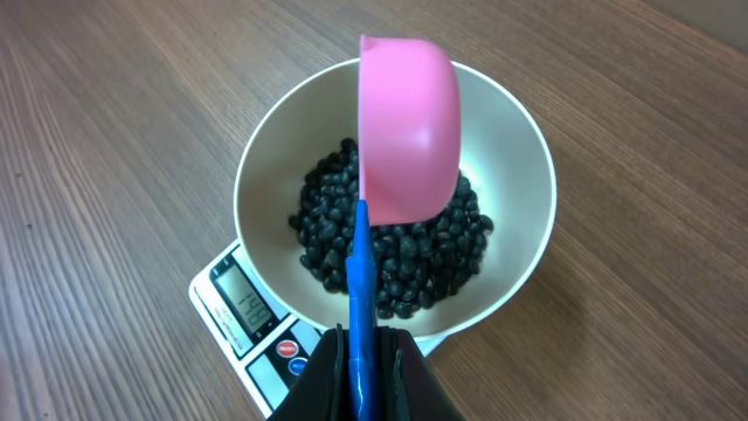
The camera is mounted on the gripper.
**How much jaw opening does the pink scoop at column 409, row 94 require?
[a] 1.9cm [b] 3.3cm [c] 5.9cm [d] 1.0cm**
[b]

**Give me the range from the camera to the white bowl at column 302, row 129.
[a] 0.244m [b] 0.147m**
[a]

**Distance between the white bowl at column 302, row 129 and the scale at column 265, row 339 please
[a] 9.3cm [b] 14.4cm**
[b]

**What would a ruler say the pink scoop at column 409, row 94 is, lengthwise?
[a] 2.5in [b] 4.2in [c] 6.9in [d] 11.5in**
[a]

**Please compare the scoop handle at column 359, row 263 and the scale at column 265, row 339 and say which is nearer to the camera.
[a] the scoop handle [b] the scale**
[a]

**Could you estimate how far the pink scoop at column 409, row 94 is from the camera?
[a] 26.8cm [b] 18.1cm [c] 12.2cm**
[c]

